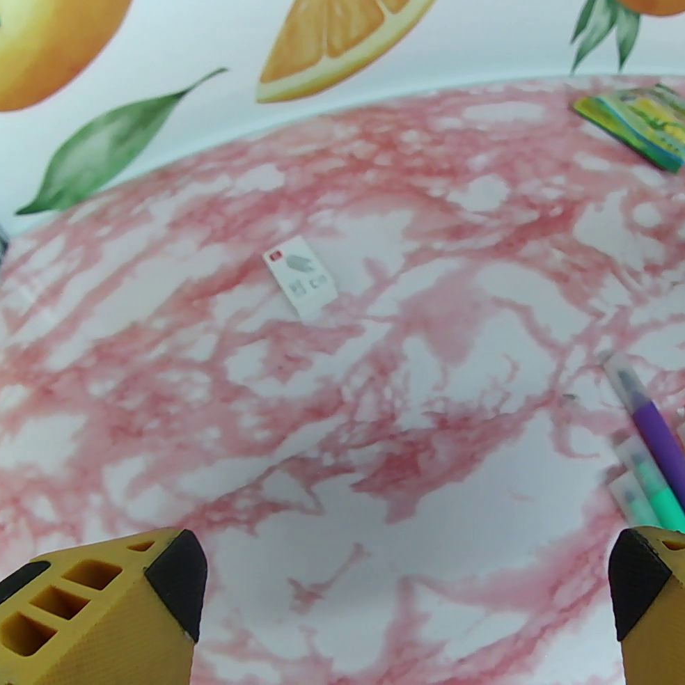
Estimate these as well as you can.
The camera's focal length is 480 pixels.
If the small white card at (301, 275) should be pushed toward the green snack packet at (665, 127), do the fingers go on its right or left side in the camera image?

Left.

Cropping away the lower part of the picture bit by bit, which of the small white card at (301, 275) or the green snack packet at (665, 127) is the last to remain?

The green snack packet.

If you stood behind the lens, would the green snack packet at (665, 127) be on your right compared to the small white card at (301, 275)?

Yes.

